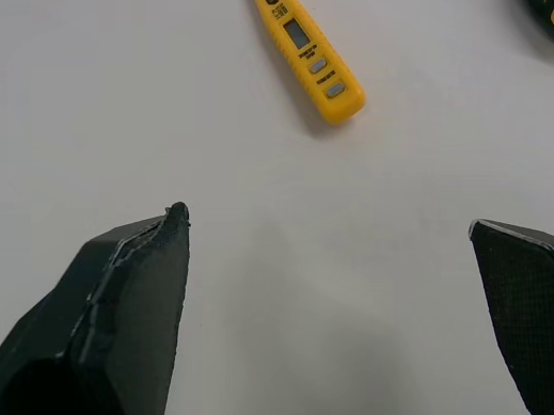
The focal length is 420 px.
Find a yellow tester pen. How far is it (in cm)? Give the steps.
Location: (333, 89)
Edge pixels: (290, 65), (328, 40)
Span in the image = sqrt((328 - 290)**2 + (65 - 40)**2) = 45 px
Physical span ~ 1.8 cm
Distance = focal length * physical span / span in the image = 420 * 1.8 / 45 = 16.8 cm
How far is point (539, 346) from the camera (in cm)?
7.1
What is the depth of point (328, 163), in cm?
15.2
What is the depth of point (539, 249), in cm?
7.1
